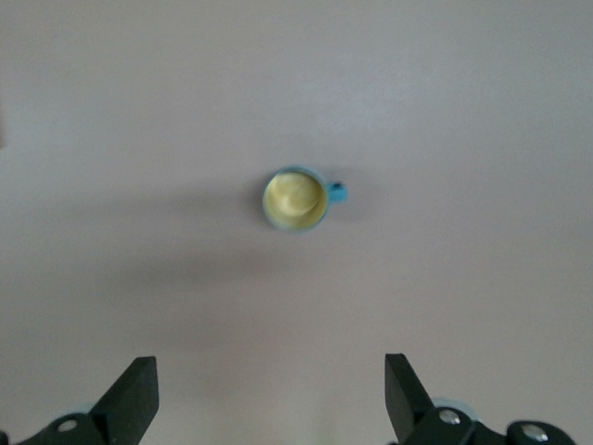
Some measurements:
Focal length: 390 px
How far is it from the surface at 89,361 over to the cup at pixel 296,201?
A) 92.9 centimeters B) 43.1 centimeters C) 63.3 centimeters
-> B) 43.1 centimeters
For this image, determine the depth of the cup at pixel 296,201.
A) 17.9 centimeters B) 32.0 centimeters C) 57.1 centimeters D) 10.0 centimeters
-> C) 57.1 centimeters
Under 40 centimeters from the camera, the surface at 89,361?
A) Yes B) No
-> B) No
